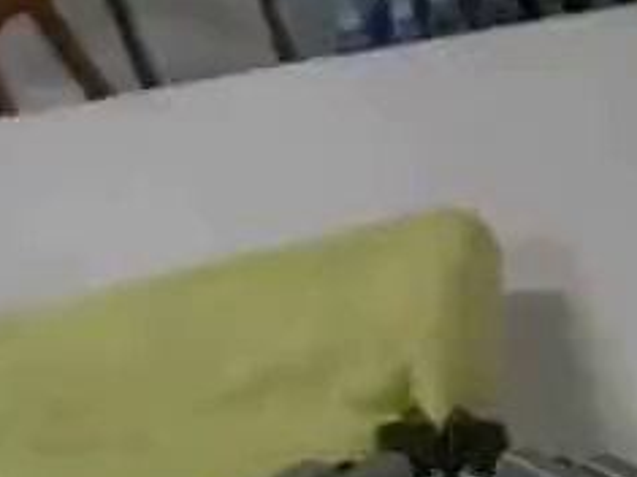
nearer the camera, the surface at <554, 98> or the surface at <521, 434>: the surface at <521, 434>
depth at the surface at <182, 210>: 440 mm
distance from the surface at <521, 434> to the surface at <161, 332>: 132 mm
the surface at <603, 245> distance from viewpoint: 315 mm
